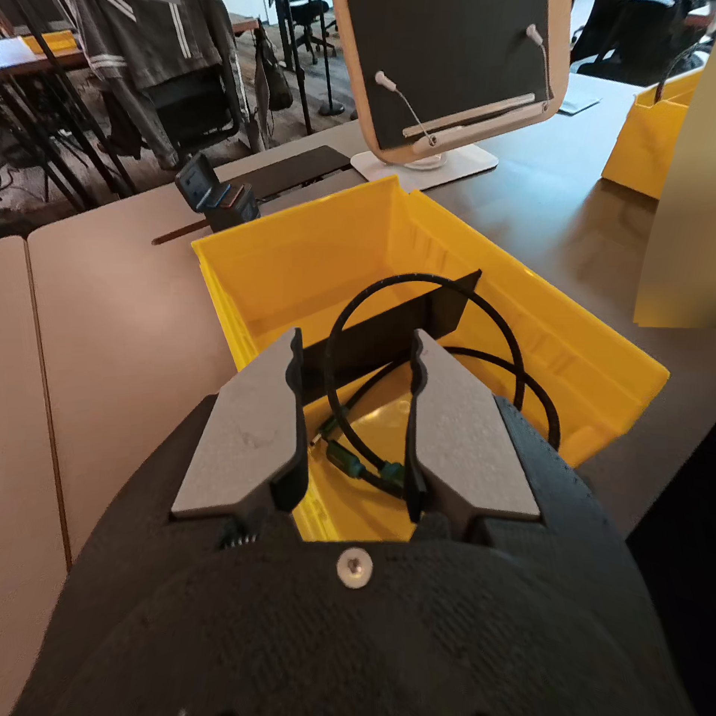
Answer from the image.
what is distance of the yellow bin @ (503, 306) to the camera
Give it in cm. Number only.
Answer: 24.5
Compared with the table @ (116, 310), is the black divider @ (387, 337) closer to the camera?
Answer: yes
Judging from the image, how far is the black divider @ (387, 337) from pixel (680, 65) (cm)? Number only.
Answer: 243.9
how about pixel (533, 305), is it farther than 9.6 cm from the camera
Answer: yes
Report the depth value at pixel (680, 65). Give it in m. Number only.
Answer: 1.479
